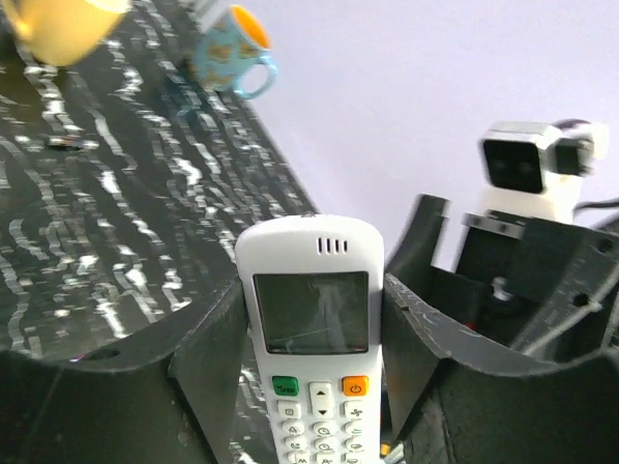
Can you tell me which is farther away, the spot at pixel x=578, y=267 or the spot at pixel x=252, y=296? the spot at pixel x=578, y=267
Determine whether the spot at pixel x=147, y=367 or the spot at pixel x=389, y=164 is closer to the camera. the spot at pixel x=147, y=367
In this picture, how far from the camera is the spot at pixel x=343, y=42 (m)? ~0.734 m
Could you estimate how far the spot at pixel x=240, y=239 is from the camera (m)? ~0.126 m
